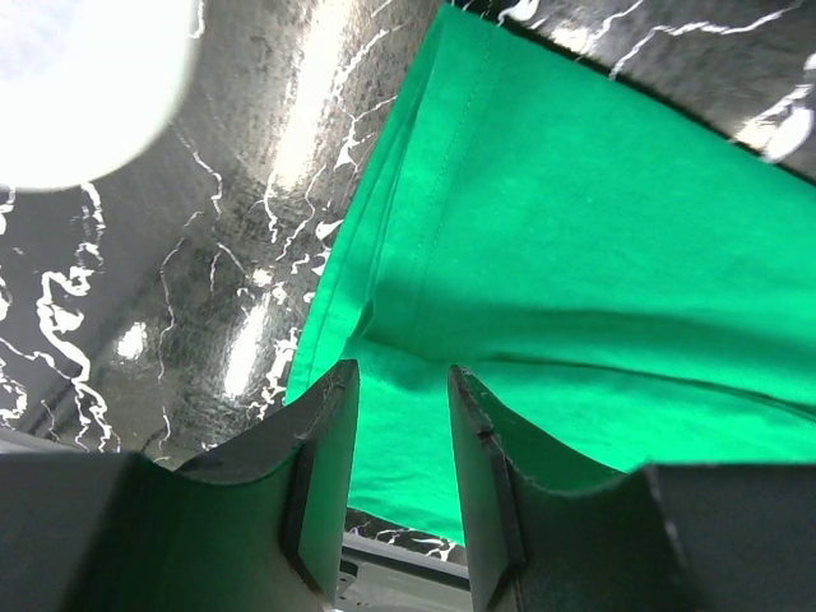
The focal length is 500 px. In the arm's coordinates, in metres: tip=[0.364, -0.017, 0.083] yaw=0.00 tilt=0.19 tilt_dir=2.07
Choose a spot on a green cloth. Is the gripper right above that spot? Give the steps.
Green cloth: pixel (551, 235)
Going straight down, the gripper lands at: (421, 250)
Offset right in the image ≈ 0.050 m
Offset up in the image ≈ 0.011 m
Image right, in the arm's axes = (cos(yaw), sin(yaw)) = (cos(0.00), sin(0.00)) = (1.000, 0.000)
Image up, in the arm's axes = (-sin(yaw), cos(yaw)) = (0.000, 1.000)
Move = offset right * image right + offset up * image up = 0.050 * (1.000, 0.000) + 0.011 * (0.000, 1.000) = (0.050, 0.011) m
Goal = tip + move = (0.364, -0.017) + (0.050, 0.011) = (0.414, -0.006) m
Length of the move = sqrt(0.050^2 + 0.011^2) = 0.051 m
Lined up (within 0.02 m)? 0.051 >= 0.02, so no
